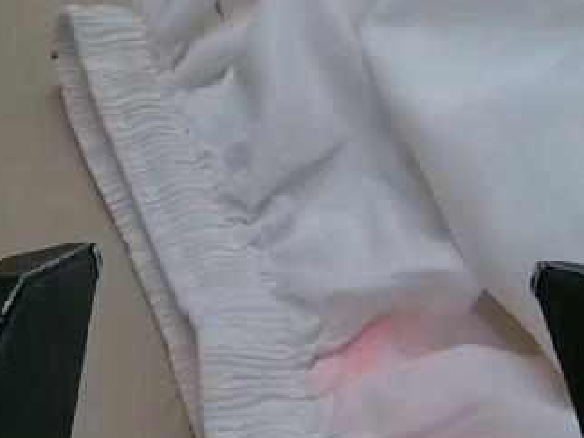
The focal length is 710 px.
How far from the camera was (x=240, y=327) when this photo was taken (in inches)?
7.41

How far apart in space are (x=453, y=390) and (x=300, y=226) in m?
0.06

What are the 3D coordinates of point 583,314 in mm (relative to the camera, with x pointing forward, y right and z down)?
(89, 36, 12)

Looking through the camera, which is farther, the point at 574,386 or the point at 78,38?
the point at 78,38

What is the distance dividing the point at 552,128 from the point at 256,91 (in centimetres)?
8.6

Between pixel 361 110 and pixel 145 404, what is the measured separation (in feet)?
0.35

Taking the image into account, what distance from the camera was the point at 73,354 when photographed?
8.9 centimetres

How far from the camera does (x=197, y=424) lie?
0.18m

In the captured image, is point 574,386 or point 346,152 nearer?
point 574,386

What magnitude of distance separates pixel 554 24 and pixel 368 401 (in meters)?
0.14

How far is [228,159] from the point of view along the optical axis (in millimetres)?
212

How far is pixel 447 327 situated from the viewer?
0.657 feet

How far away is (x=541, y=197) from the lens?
0.19m

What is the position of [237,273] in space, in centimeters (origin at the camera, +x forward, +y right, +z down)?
(19.7, -1.5, 1.5)

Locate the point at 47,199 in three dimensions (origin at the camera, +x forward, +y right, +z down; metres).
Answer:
(0.216, -0.075, -0.006)

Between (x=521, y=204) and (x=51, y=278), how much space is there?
0.467 feet

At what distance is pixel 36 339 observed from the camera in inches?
2.93

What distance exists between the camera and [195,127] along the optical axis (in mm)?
218

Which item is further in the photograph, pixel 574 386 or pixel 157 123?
pixel 157 123

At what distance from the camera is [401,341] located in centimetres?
19.7

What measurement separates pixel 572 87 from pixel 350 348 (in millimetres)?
98
